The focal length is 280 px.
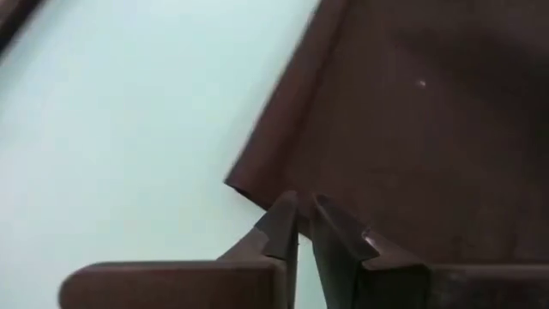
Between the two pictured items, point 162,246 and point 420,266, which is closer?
point 420,266

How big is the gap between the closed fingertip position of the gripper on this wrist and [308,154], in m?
0.052

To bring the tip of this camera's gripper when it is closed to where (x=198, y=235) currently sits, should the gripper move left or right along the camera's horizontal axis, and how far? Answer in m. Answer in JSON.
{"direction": "left", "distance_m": 0.056}

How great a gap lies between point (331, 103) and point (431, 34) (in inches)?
2.82

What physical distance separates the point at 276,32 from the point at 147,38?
0.100m

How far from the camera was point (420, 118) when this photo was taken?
15.4 centimetres

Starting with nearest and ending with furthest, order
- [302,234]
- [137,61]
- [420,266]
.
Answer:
[420,266] < [302,234] < [137,61]

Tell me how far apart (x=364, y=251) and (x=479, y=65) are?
15.0cm

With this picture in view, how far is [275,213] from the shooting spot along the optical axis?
84mm

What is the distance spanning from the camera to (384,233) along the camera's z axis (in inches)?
5.62

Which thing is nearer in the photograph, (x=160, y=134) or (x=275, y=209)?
(x=275, y=209)

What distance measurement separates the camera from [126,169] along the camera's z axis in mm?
183

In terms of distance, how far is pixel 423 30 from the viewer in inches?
6.43

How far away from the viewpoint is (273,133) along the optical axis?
155mm

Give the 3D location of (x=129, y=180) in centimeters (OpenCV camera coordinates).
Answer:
(-9.7, 1.6, 18.1)

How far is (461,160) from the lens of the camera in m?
0.146

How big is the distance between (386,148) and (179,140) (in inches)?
4.98

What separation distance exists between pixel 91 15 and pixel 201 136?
15.4cm

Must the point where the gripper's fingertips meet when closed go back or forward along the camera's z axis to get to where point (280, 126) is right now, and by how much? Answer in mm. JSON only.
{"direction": "forward", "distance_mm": 46}

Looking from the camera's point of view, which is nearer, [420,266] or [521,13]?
[420,266]

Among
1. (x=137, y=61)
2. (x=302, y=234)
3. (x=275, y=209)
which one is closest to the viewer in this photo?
(x=275, y=209)

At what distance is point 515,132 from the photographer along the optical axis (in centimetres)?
14.4

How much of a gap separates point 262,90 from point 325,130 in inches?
1.91

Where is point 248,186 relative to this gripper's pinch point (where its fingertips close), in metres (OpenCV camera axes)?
(-0.025, -0.003, 0.036)

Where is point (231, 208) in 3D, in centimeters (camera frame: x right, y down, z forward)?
(-2.7, 3.0, 16.2)

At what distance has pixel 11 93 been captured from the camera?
225 mm

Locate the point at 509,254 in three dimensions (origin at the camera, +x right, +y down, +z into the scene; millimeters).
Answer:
(112, 47, 132)
